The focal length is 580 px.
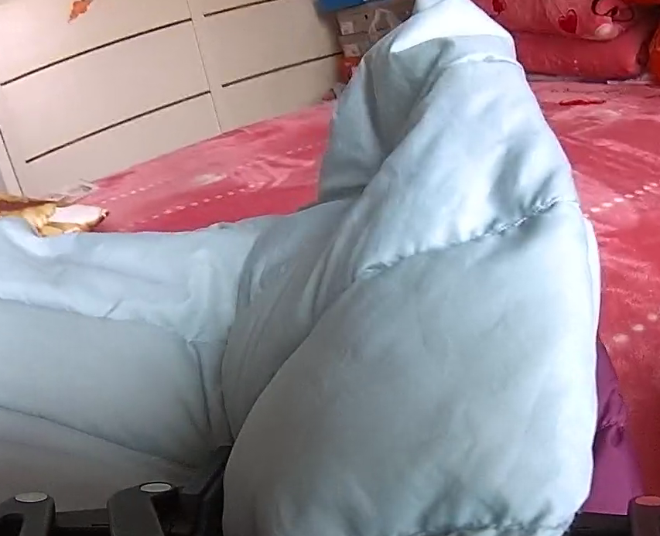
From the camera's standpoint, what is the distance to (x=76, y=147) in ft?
5.926

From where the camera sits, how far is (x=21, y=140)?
1701 mm

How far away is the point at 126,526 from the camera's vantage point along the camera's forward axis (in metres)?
0.078

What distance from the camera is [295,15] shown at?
2.092 meters

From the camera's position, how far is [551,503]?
0.069 metres

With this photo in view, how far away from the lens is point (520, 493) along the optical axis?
7.0 centimetres

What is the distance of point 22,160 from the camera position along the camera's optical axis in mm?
1718

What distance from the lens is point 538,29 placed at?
3.348 feet

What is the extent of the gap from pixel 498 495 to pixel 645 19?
3.495 feet

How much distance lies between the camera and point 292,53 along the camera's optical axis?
2.130 metres

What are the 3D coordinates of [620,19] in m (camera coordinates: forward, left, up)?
(0.865, -0.512, 0.463)

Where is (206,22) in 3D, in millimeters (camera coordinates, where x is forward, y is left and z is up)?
(1927, 450, 905)

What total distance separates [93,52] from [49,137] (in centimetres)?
32.5

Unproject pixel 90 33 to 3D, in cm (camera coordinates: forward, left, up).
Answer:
(172.4, 81.5, 82.1)
